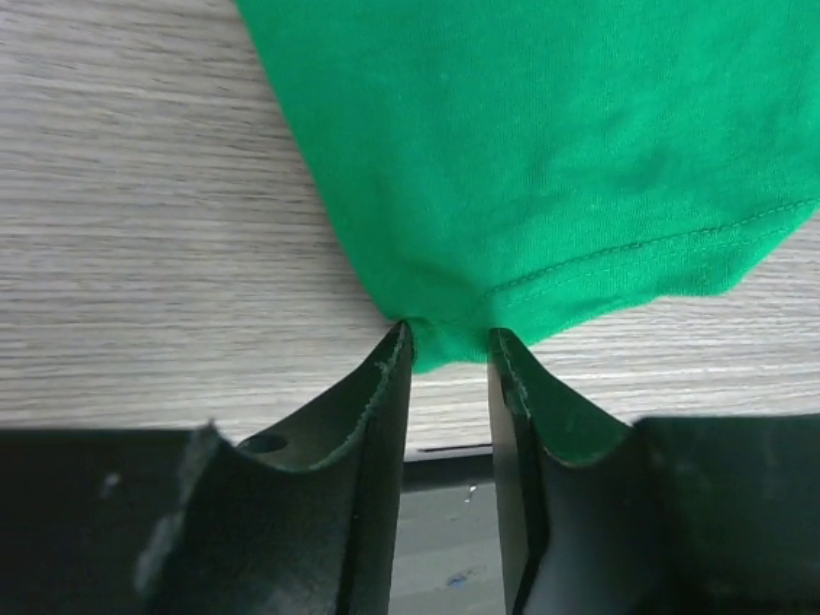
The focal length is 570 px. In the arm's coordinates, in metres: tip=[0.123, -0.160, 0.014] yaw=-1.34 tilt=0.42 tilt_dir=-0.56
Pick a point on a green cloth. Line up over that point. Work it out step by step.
Green cloth: at (561, 122)
Spot straight below the gripper: (449, 335)
Offset right in the picture: about 0.025 m
Offset up in the picture: about 0.056 m
Picture right, in the arm's axes = (cos(yaw), sin(yaw)) = (cos(-1.34), sin(-1.34)) = (0.229, -0.973)
Picture up, in the arm's axes = (-sin(yaw), cos(yaw)) = (0.973, 0.229)
Move = offset right * picture right + offset up * picture up = 0.025 * (0.229, -0.973) + 0.056 * (0.973, 0.229) = (0.060, -0.012) m
New position = tip + move = (0.123, -0.160) + (0.060, -0.012) = (0.183, -0.172) m
Length of the move = sqrt(0.060^2 + (-0.012)^2) = 0.061 m
Lined up before moving (within 0.02 m)? 0.061 >= 0.02, so no
